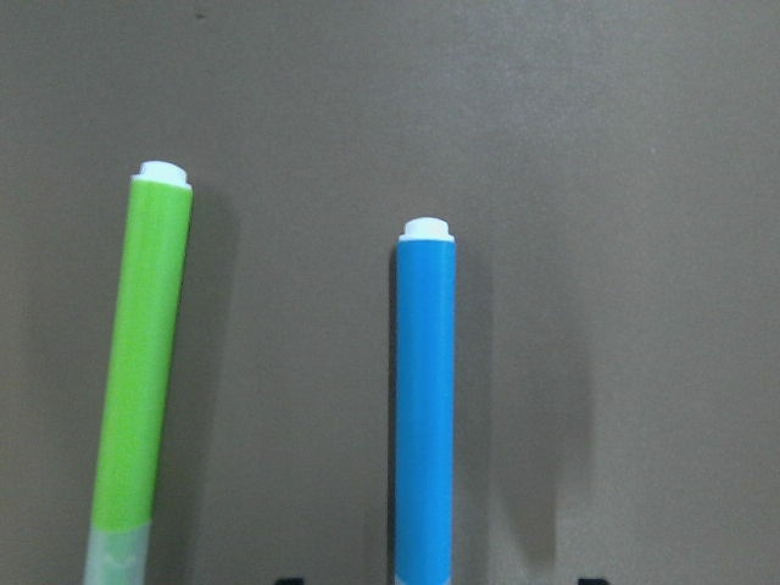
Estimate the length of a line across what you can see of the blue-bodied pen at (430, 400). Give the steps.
Physical size: about 1.6 cm
Edges: (395, 400), (453, 401)
Apparent size = sqrt((453 - 395)^2 + (401 - 400)^2) = 58 px
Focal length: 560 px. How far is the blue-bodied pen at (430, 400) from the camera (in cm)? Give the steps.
Depth = focal length * physical size / apparent size = 560 * 1.6 / 58 = 15.4 cm
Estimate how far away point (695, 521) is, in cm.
16.1
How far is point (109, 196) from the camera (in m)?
0.158
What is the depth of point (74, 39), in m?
0.157
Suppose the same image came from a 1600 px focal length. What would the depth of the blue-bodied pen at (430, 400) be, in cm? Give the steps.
Depth = focal length * physical size / apparent size = 1600 * 1.6 / 58 = 44.1 cm
